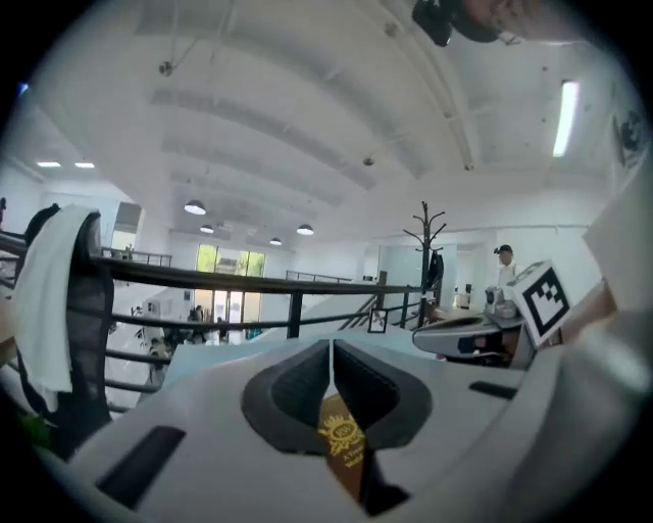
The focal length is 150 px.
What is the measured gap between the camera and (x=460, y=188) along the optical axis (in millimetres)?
2454

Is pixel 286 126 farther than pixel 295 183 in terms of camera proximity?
No

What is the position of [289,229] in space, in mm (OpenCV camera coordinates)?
(-1785, -1500, 6777)

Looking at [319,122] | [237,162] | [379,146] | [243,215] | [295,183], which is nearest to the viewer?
[319,122]

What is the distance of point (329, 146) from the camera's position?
2.94 meters

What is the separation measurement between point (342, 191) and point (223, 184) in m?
3.79

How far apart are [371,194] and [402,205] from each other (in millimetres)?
1092

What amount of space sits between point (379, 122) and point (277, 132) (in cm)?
198.8

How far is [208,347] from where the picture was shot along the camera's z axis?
448mm

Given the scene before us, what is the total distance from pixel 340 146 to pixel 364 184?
1.41 meters

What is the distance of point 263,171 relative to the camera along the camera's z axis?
12.184 feet

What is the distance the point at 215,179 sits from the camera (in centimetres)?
373.9

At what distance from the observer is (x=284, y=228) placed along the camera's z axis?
22.380 ft

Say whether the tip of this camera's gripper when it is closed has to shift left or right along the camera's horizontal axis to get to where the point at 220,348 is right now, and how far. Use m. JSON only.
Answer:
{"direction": "left", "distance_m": 0.415}

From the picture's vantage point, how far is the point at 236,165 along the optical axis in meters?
3.37

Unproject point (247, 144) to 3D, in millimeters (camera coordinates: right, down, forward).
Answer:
(-1875, -2728, 2797)

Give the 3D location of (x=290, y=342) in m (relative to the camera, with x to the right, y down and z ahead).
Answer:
(-0.174, 0.367, 0.642)

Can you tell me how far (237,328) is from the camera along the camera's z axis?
2.121ft

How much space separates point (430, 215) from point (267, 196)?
15.990 feet

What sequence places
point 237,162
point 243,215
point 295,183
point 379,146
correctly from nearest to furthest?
point 379,146 < point 237,162 < point 295,183 < point 243,215

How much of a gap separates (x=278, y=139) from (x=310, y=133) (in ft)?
2.24

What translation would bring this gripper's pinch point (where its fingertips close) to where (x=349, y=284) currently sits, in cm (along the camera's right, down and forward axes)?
(13.9, 10.3, 95.3)

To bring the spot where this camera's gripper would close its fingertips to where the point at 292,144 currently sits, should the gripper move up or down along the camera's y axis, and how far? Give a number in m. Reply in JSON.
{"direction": "up", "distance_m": 2.548}

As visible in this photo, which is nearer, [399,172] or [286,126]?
[286,126]

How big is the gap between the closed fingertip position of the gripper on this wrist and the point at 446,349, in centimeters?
12.4

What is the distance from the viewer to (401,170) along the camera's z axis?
3.23 meters

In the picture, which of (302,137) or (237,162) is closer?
(302,137)
